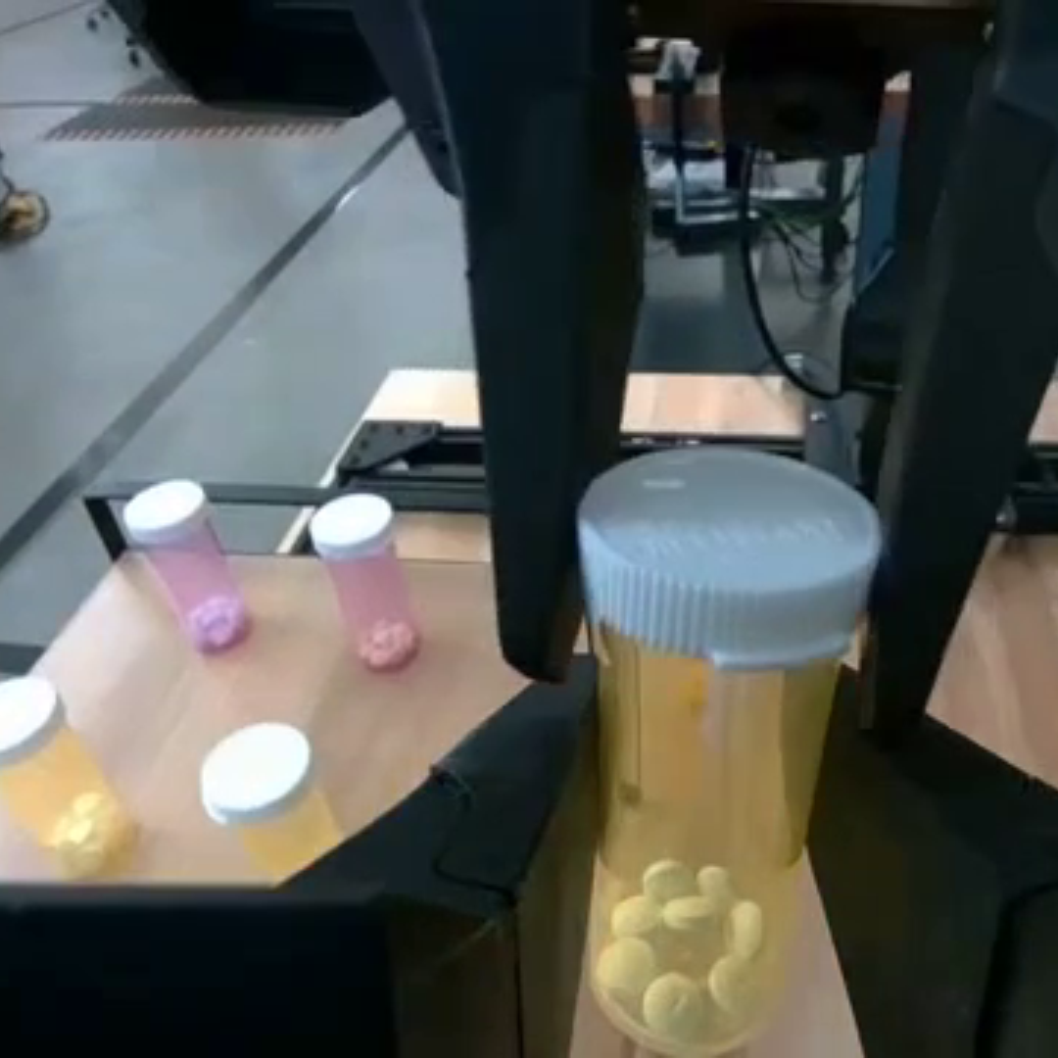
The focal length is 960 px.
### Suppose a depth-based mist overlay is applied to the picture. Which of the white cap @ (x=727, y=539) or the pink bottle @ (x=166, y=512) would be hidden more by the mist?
the pink bottle

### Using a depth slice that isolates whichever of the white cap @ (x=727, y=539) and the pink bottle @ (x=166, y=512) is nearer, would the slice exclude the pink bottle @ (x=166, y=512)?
yes

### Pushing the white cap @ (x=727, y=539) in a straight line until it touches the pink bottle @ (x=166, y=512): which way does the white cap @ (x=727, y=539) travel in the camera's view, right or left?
left

